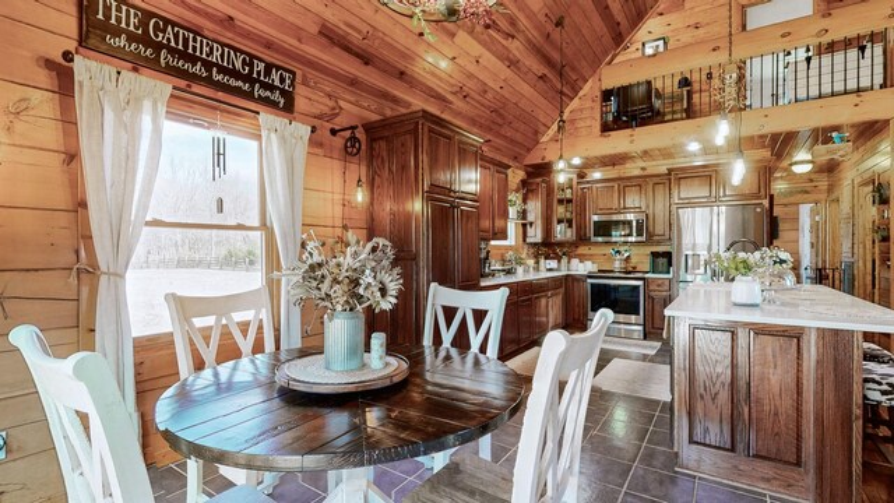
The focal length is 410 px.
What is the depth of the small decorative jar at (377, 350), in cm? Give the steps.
Endpoints: (378, 331), (378, 369)
Physical span ≈ 14.4 cm
Span in the image = 369 - 331 = 38 px
Distance = focal length · physical span / span in the image = 410 · 14.4 / 38 = 155.4 cm
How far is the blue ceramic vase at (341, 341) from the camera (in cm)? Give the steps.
Endpoints: (344, 311), (344, 371)
Physical span ≈ 22.1 cm
Span in the image = 371 - 311 = 60 px
Distance = focal length · physical span / span in the image = 410 · 22.1 / 60 = 151.0 cm
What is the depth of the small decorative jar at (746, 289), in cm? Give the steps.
Endpoints: (730, 291), (761, 291)
Physical span ≈ 18.5 cm
Span in the image = 761 - 730 = 31 px
Distance = focal length · physical span / span in the image = 410 · 18.5 / 31 = 244.7 cm
